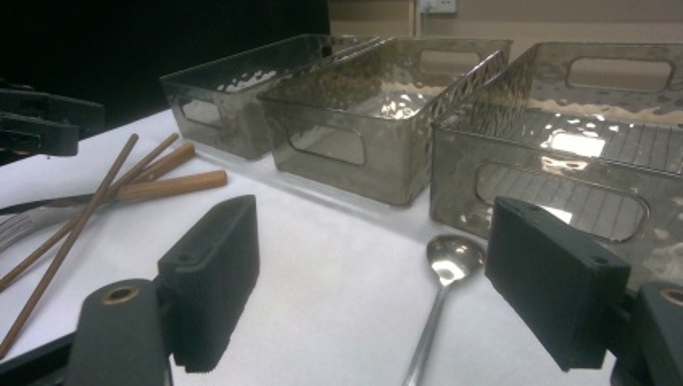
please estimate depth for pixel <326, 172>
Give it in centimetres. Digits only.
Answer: 30.9
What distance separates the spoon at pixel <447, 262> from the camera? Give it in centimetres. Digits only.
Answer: 22.8
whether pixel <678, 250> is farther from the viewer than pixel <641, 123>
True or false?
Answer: false
